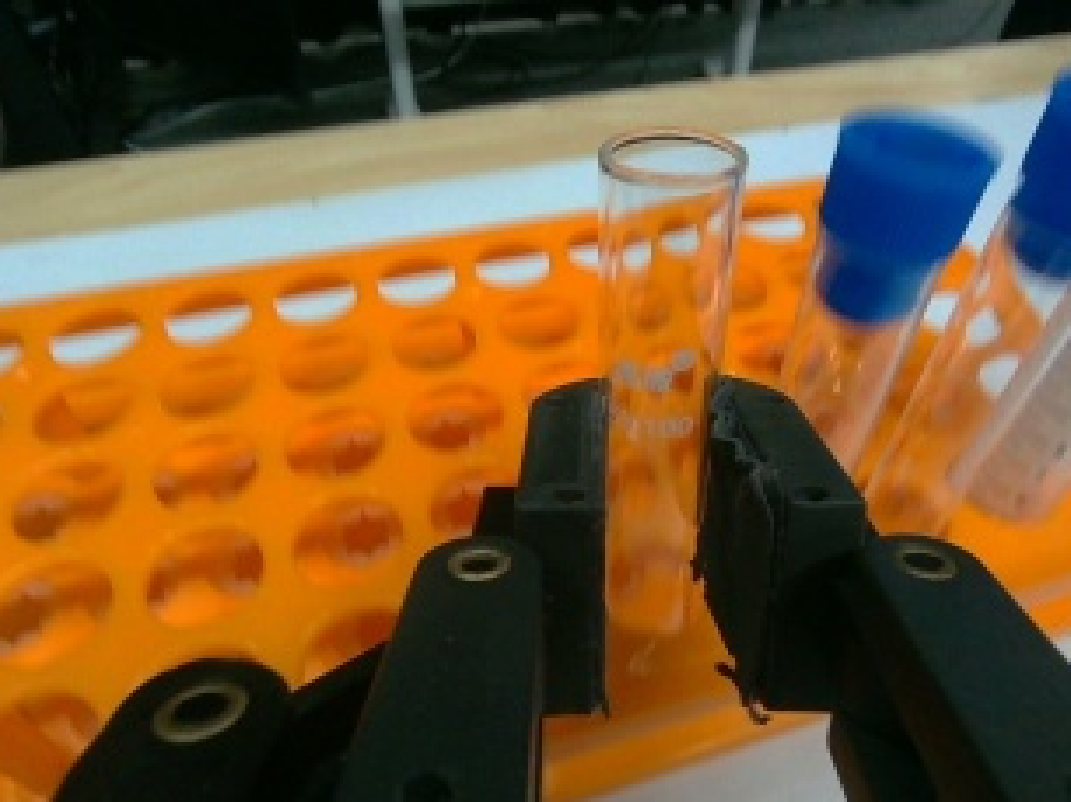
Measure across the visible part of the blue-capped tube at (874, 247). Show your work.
True span ≈ 3.4 cm
Edges: (802, 412), (931, 120)
Span in the image = √((931 − 802)² + (412 − 120)²) = 319 px
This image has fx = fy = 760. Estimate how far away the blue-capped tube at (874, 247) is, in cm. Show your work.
Depth = focal length × true span ÷ span in the image = 760 × 3.4 ÷ 319 = 8.1 cm
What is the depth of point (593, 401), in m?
0.091
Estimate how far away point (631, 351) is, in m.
0.079
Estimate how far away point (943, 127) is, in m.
0.080
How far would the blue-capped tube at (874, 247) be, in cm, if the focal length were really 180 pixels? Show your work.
Depth = focal length × true span ÷ span in the image = 180 × 3.4 ÷ 319 = 1.9 cm
